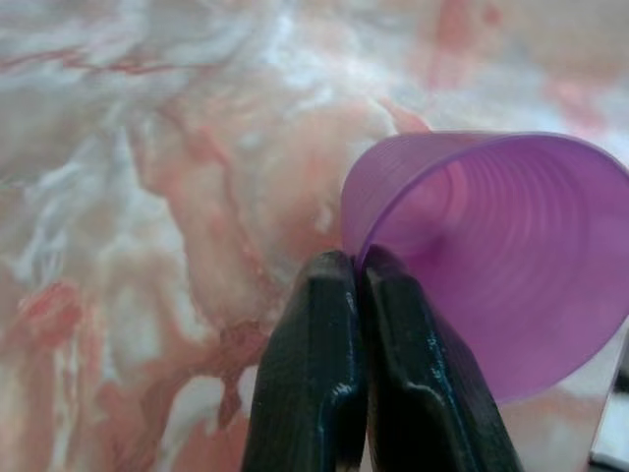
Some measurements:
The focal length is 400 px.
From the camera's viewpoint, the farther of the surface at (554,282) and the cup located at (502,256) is the cup located at (502,256).
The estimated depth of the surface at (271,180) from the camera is 0.210 metres.
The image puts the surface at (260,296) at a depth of 0.189 metres.
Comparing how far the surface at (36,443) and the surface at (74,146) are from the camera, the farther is the surface at (74,146).
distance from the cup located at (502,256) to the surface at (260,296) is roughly 0.107 metres
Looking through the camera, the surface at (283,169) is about 0.211 metres away.
